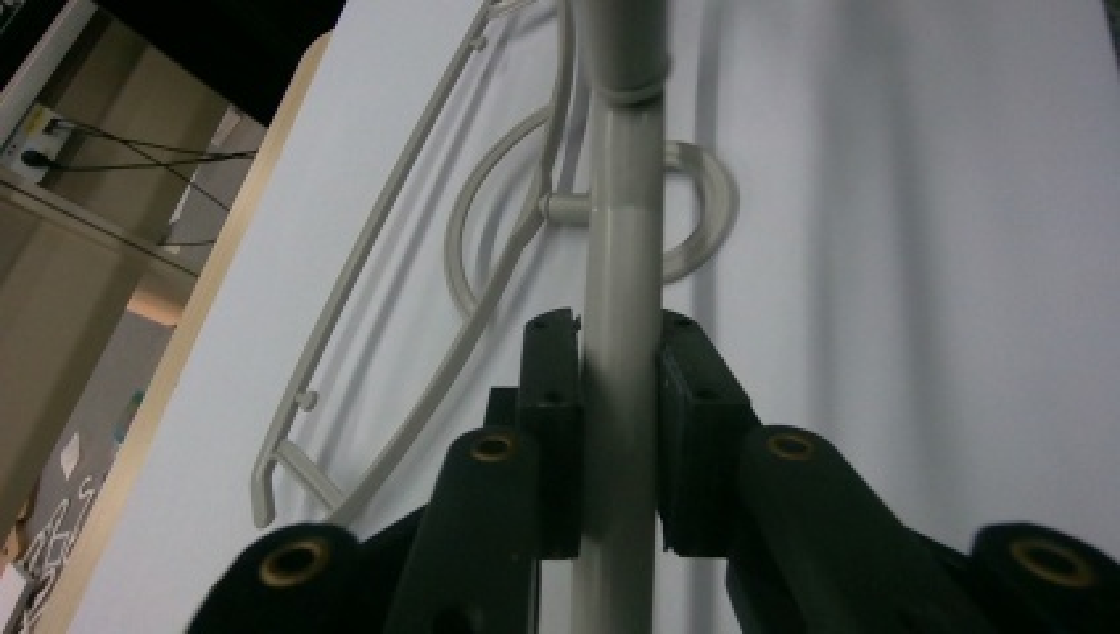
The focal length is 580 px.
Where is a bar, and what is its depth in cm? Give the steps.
Location: (616, 328)
Edges: (584, 316), (661, 317)
Size in pixels = √((661 - 584)² + (317 - 316)²) = 77 px
Actual size ≈ 1.3 cm
Depth = focal length · actual size / size in pixels = 580 · 1.3 / 77 = 9.8 cm
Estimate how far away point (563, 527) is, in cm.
8.0
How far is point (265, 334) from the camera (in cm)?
37.1
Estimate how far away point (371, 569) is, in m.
0.062
